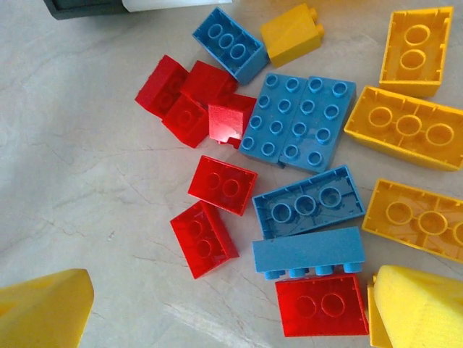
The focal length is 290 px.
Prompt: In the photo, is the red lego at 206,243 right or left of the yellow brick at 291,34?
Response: left

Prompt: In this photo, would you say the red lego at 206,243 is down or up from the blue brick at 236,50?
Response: down

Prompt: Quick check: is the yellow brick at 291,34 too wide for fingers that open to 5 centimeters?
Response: No

